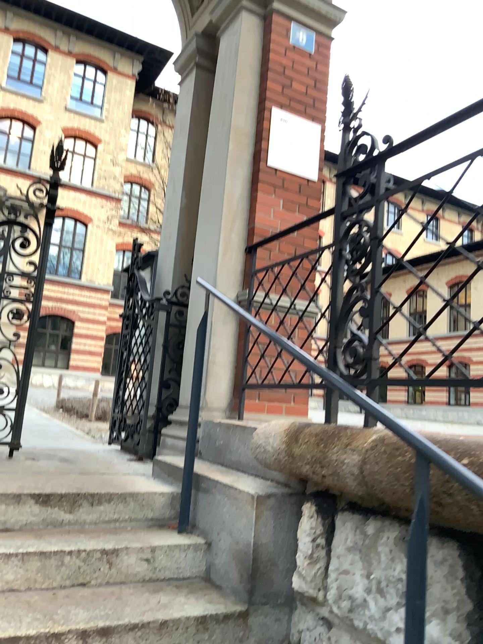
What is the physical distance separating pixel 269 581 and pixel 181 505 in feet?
2.20

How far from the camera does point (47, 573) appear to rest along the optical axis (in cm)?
189

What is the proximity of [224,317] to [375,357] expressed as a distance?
4.82ft

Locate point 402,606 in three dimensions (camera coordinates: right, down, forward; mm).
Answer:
(422, 760, 1395)

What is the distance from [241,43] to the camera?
369 centimetres

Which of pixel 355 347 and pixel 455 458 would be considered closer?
pixel 455 458

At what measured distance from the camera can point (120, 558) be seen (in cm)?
203

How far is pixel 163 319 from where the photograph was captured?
385cm

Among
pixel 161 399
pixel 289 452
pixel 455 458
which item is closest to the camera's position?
pixel 455 458

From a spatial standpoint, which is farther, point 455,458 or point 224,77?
point 224,77

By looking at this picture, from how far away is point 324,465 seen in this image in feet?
5.48

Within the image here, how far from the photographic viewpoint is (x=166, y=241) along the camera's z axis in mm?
4184

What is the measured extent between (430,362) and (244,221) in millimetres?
2004

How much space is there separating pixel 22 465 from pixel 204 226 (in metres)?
1.83

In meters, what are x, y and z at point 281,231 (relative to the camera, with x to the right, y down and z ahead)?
(0.21, -0.43, 2.77)

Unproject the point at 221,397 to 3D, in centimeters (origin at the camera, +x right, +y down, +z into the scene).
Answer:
(-12, 50, 324)

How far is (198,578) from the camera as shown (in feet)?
7.00

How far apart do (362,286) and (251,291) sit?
49.7 inches

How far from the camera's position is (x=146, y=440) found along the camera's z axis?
3.57m

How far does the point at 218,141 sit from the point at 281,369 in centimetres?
168

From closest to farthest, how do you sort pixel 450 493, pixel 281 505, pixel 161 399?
1. pixel 450 493
2. pixel 281 505
3. pixel 161 399

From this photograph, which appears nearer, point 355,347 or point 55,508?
point 355,347

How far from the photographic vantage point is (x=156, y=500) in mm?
2486
